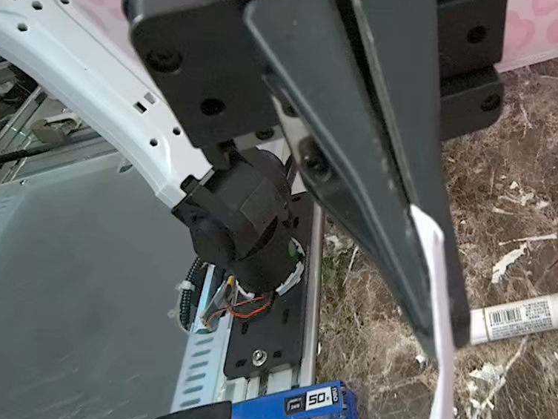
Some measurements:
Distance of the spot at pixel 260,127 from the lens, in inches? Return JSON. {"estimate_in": 6.2}
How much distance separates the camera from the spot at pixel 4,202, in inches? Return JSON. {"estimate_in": 33.9}
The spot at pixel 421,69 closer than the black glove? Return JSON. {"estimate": null}
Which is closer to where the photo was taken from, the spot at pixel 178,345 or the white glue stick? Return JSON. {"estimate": "white glue stick"}
